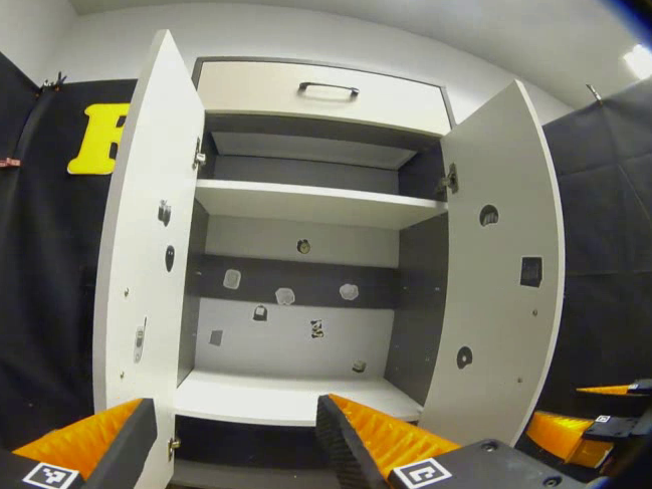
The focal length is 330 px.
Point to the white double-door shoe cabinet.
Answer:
[313,207]

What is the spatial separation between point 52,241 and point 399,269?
2.852 feet

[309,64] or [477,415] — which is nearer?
[477,415]

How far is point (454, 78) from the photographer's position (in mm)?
994

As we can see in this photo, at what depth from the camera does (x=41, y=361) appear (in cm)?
55.7

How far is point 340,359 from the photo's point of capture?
638mm

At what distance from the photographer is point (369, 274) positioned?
0.676 m

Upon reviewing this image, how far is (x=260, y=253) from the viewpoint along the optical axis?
0.687 meters

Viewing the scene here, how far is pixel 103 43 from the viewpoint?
806 mm

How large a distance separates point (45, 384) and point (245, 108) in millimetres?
946

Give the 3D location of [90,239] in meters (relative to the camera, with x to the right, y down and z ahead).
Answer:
(-0.577, -0.018, 0.642)

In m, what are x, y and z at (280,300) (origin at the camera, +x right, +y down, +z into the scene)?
(-0.093, 0.136, 0.670)

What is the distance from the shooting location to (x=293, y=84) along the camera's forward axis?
0.515 meters

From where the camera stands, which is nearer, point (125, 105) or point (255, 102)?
point (255, 102)

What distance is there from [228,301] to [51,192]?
1.999 feet

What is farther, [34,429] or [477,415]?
[34,429]

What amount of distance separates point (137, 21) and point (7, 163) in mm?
870

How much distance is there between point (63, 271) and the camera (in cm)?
61.1
